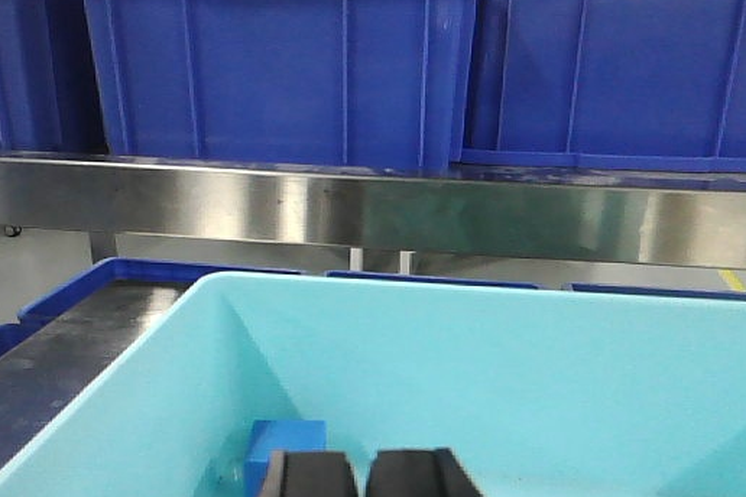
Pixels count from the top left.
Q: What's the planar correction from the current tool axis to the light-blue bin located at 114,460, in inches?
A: 3.4 in to the left, 2.9 in down
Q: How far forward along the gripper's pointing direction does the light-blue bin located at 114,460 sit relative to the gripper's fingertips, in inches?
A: approximately 4.7 in
